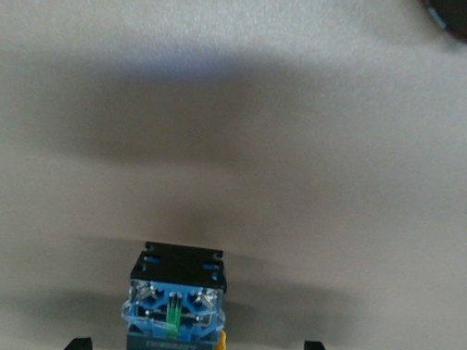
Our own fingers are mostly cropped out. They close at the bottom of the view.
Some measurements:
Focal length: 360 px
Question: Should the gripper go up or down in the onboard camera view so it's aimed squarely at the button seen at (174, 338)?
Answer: up

